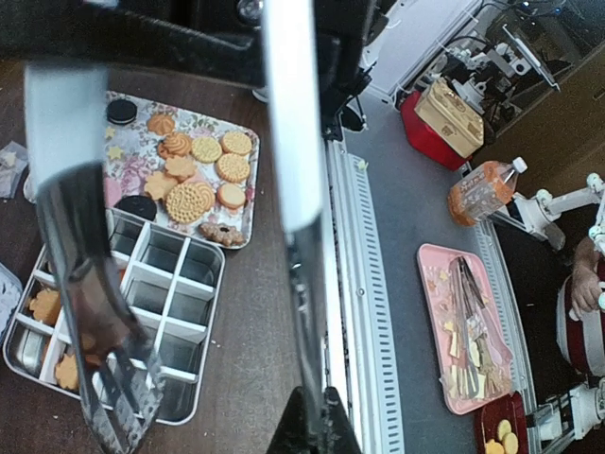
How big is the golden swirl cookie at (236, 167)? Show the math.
Actual span ≈ 4.8 cm
Edges: (216, 167), (250, 167)
Apparent span = 250 − 216 = 34 px
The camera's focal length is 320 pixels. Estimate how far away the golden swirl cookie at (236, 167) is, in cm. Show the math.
Distance = focal length × actual span / apparent span = 320 × 4.8 / 34 = 45.2 cm
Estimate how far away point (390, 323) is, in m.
0.450
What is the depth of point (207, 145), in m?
0.430
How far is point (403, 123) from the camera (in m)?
0.776
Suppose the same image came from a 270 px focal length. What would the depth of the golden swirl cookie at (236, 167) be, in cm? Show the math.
Distance = focal length × actual span / apparent span = 270 × 4.8 / 34 = 38.1 cm
